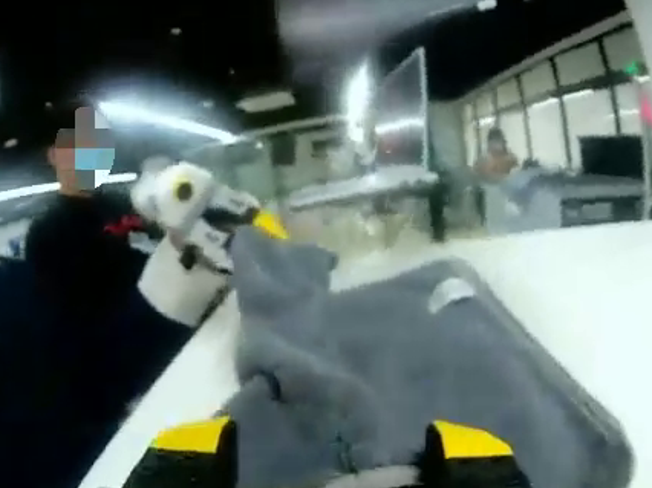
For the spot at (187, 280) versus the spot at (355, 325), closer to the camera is the spot at (355, 325).
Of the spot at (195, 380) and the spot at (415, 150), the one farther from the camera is the spot at (415, 150).
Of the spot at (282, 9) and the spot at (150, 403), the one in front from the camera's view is the spot at (150, 403).
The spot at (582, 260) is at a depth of 39 centimetres.
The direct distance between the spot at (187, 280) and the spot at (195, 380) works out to 19 centimetres.
